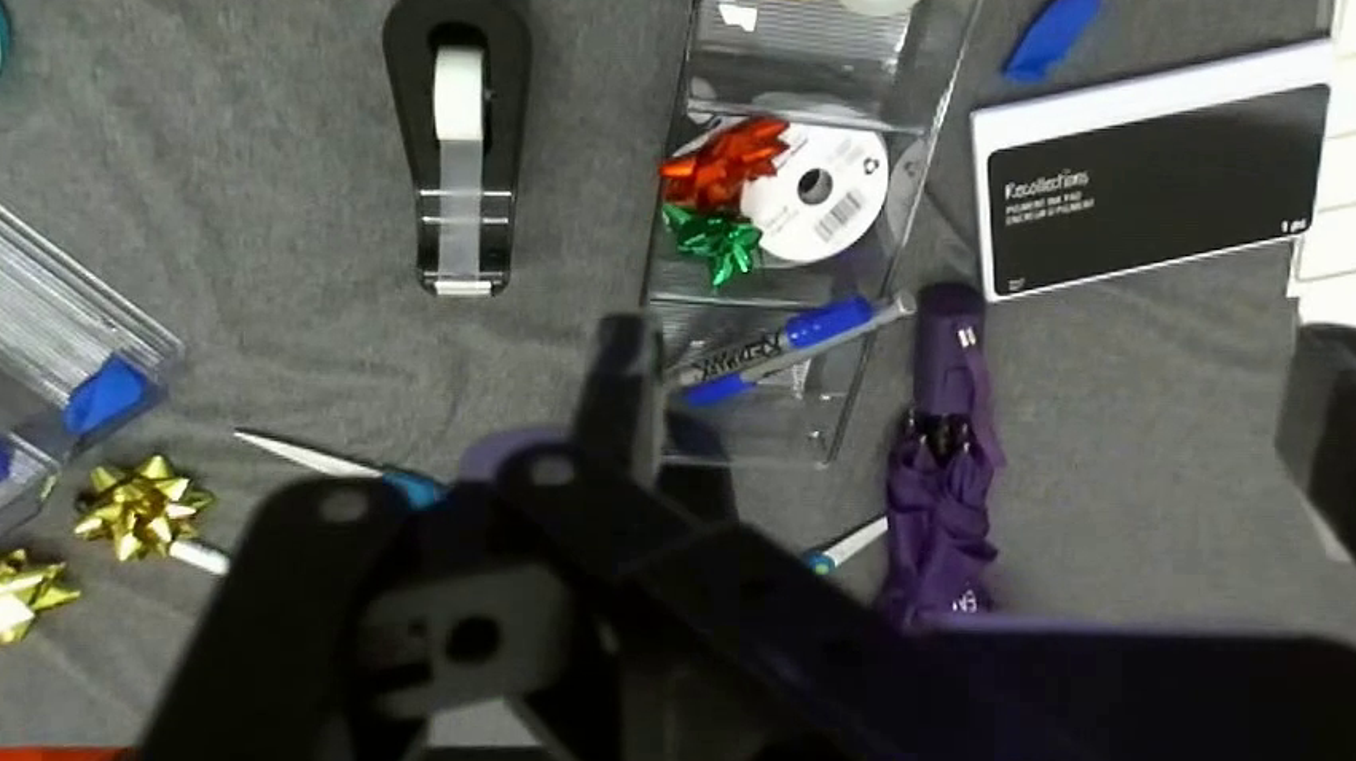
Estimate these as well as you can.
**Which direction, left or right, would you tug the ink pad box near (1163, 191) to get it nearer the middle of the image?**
left

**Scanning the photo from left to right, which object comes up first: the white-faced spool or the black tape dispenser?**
the black tape dispenser

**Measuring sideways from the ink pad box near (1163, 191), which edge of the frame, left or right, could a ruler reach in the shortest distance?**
right

